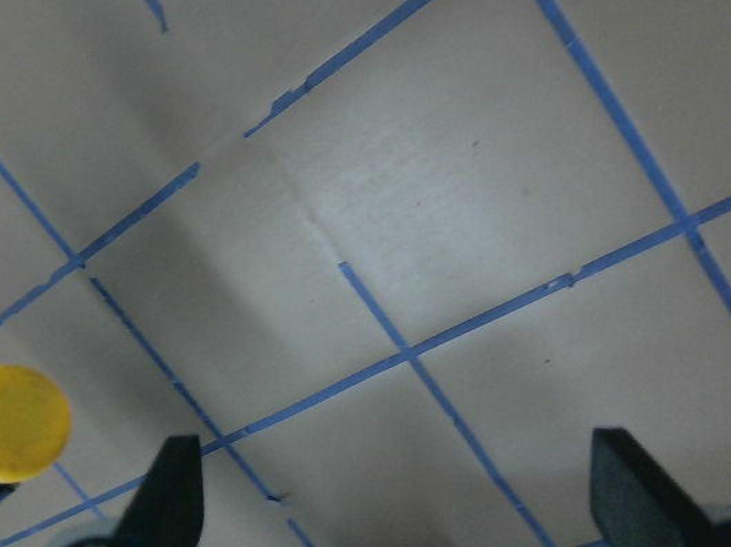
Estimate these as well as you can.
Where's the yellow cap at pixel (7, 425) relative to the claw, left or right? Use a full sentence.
In the photo, the yellow cap at pixel (7, 425) is found to the left of the gripper.
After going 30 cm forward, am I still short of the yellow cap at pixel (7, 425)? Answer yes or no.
no
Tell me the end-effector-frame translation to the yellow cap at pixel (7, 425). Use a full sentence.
Using the gripper's own axes, the move from the fingertips to the yellow cap at pixel (7, 425) is 18.4 cm left, 6.7 cm down and 15.9 cm forward.
